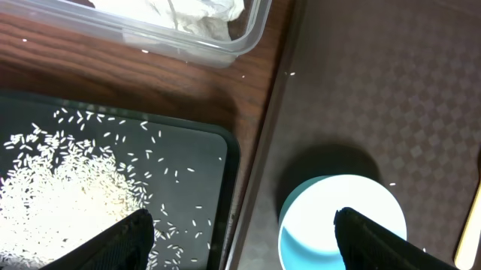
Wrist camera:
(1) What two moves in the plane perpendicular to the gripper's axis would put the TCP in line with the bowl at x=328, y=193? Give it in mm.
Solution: To line the gripper up with the bowl at x=328, y=193 in its own frame, it should move 92mm to the right and 98mm down.
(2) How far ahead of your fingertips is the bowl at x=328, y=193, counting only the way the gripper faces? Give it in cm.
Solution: The bowl at x=328, y=193: 13.6cm.
